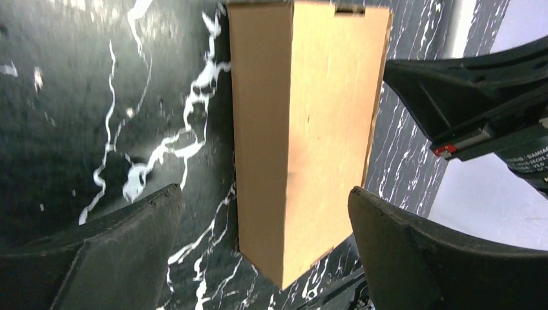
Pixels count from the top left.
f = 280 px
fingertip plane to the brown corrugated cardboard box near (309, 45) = 4.6 centimeters.
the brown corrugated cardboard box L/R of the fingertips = Right.
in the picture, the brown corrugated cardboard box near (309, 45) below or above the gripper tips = Above.
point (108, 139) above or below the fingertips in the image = Above.
